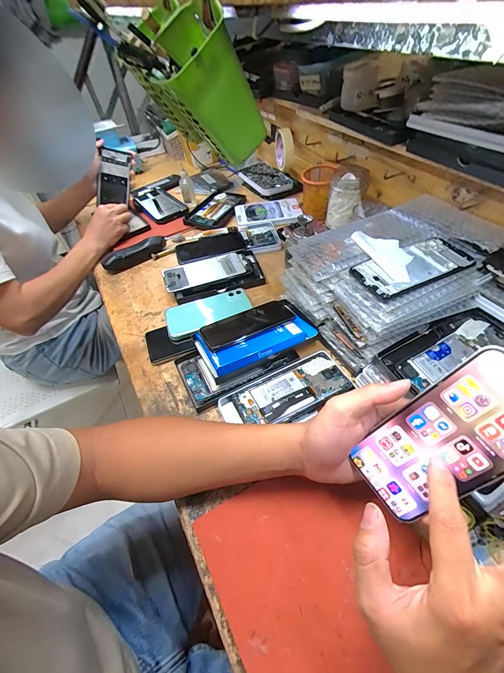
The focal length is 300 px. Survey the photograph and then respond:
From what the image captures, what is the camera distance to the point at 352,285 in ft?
1.317

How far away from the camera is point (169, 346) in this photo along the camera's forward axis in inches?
19.35

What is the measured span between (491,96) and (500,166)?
7.3cm

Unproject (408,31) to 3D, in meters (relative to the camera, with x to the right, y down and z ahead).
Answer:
(0.105, -0.205, 0.204)

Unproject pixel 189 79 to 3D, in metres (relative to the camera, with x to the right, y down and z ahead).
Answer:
(-0.056, -0.230, 0.272)

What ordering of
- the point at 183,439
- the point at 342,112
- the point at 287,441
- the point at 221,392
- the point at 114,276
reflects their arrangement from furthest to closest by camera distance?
the point at 114,276, the point at 342,112, the point at 221,392, the point at 183,439, the point at 287,441

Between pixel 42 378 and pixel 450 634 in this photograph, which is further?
pixel 42 378

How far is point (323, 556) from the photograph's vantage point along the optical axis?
0.307 m

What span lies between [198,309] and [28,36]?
0.988 meters

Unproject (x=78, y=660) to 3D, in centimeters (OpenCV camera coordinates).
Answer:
(-17.1, 32.0, 29.9)

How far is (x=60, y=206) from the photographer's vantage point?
2.402 feet

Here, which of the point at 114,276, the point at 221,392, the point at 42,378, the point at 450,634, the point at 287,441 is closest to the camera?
the point at 450,634

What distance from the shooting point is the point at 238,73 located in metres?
0.290

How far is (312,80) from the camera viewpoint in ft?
1.914

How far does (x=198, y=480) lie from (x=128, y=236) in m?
0.580

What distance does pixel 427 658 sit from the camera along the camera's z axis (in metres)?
0.189

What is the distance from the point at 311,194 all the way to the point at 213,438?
604 mm

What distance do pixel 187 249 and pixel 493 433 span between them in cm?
59.2

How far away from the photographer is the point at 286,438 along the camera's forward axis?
0.971ft

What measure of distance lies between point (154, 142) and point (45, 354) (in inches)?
29.17

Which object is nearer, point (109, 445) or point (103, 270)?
point (109, 445)

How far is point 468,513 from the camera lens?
321mm

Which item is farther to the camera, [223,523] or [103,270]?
[103,270]
